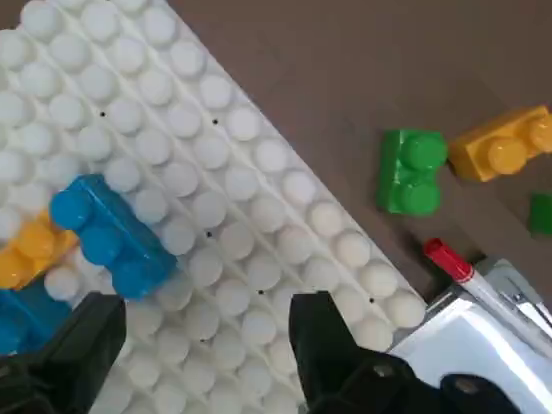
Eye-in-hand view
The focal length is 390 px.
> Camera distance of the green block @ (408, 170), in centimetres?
27.7 cm
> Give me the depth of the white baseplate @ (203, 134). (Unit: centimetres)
29.3 cm
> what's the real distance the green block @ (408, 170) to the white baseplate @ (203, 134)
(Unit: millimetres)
152 mm
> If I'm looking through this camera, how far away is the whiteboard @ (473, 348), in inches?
12.0 in
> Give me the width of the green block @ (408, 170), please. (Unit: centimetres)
4.4 cm
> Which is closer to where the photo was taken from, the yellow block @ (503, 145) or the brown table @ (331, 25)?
the yellow block
